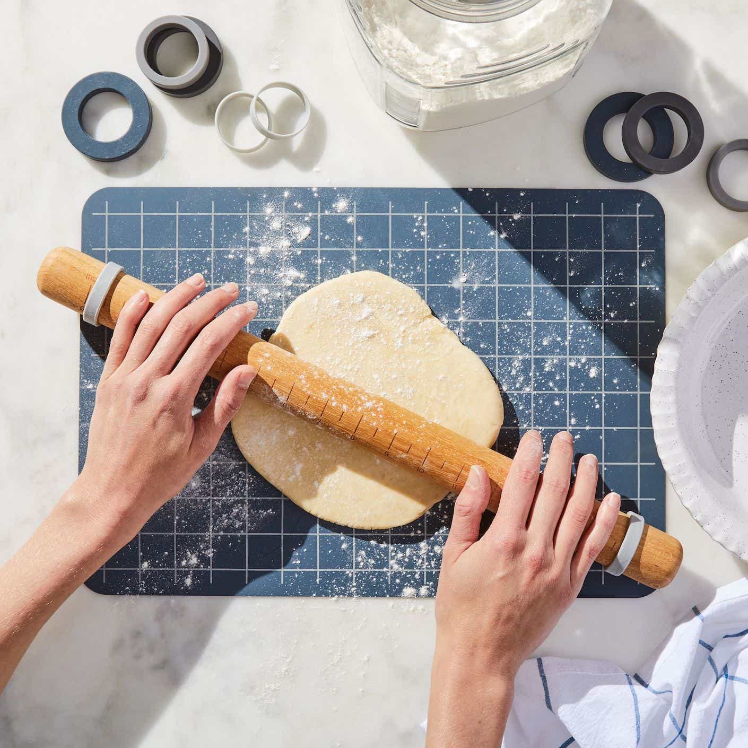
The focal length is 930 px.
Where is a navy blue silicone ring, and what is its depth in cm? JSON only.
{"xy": [91, 91], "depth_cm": 66.7}
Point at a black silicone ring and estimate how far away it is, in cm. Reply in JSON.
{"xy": [599, 144], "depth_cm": 66.7}
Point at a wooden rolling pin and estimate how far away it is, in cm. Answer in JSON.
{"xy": [346, 408], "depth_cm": 61.6}
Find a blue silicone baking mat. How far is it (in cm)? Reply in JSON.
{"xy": [479, 281], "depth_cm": 67.3}
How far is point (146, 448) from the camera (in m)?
0.616
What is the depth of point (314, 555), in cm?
66.9
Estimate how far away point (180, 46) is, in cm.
67.8
